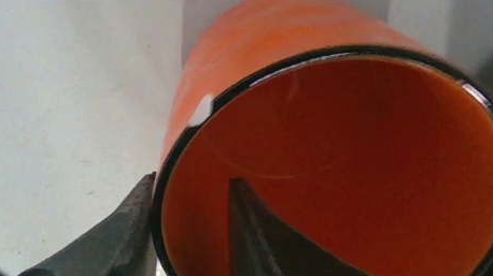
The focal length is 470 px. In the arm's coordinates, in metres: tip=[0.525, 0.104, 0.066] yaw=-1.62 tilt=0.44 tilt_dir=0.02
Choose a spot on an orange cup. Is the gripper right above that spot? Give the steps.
Orange cup: pixel (323, 111)
Going straight down, the gripper lands at: (193, 182)
Error right in the image ~ 0.050 m
Error up in the image ~ 0.005 m
Image right, in the arm's axes = (cos(yaw), sin(yaw)) = (cos(-1.62), sin(-1.62)) = (-0.049, -0.999)
Image up, in the arm's axes = (-sin(yaw), cos(yaw)) = (0.999, -0.049)
Move = error right * image right + error up * image up = 0.050 * (-0.049, -0.999) + 0.005 * (0.999, -0.049) = (0.003, -0.050) m
Goal = tip + move = (0.525, 0.104) + (0.003, -0.050) = (0.528, 0.054) m
Distance to move = sqrt(0.003**2 + (-0.050)**2) = 0.050 m
Lined up (within 0.02 m)? 0.050 >= 0.02, so no
